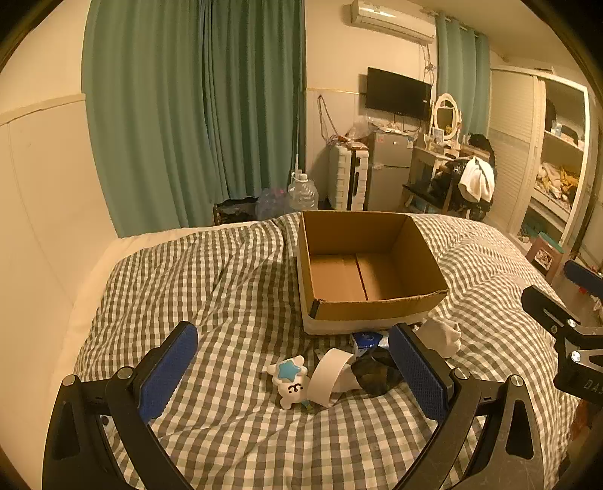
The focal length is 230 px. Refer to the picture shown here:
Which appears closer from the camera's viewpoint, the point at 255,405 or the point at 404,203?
the point at 255,405

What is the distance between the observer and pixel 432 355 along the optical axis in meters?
0.074

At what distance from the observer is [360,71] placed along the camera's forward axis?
5.306ft

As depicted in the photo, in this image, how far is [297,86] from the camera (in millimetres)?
1778

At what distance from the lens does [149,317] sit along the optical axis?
357mm

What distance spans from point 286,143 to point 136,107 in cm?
160.1

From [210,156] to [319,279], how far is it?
2001 mm

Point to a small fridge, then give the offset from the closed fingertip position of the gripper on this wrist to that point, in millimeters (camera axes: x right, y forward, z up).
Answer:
(388, 170), offset (863, 1725, 826)

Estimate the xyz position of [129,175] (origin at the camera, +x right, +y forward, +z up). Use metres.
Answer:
(-0.739, 0.810, 0.376)

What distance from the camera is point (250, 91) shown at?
1.743 m

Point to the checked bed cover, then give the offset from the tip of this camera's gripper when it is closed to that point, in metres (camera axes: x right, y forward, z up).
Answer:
(226,286), offset (-0.125, 0.296, -0.019)

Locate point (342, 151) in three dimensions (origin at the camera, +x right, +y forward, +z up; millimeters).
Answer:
(406, 1727, 870)

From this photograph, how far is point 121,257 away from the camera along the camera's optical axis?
59.3 cm

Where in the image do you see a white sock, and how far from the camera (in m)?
(442, 335), 0.244 m

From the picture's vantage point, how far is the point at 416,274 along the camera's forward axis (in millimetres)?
391

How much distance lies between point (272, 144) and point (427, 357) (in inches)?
92.00

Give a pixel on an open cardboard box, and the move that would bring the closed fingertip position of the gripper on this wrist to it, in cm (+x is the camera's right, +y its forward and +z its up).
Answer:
[377, 305], offset (11.2, 15.6, -2.7)

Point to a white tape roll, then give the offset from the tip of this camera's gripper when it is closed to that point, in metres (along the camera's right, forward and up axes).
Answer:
(328, 375), offset (0.044, 0.125, -0.108)

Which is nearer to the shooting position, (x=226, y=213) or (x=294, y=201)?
(x=294, y=201)

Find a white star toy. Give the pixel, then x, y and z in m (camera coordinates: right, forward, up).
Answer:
[290,380], at (-0.003, 0.269, -0.157)

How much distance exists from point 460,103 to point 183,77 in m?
2.760

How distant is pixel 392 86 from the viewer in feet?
5.394

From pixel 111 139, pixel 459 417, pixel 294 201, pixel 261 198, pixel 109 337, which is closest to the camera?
pixel 459 417
